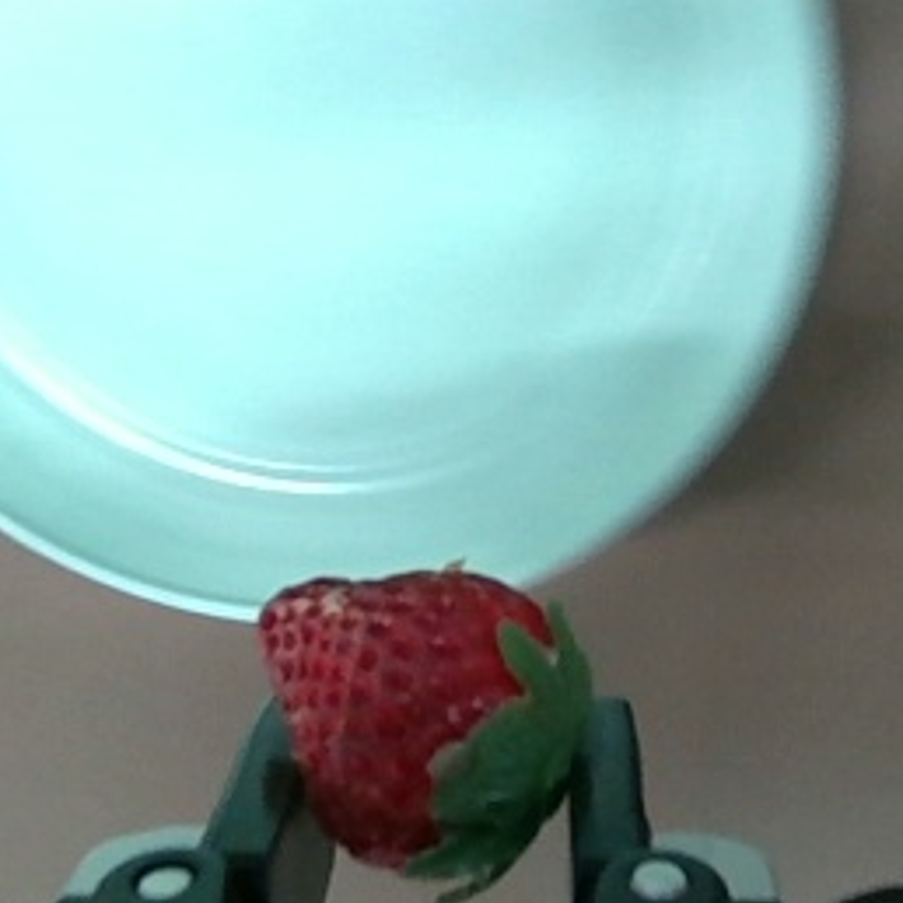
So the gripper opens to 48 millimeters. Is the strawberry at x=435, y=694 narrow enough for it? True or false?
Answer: True
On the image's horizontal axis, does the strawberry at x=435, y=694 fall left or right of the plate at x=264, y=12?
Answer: Right
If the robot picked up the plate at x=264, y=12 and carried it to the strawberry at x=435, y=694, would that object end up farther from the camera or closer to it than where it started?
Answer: Closer
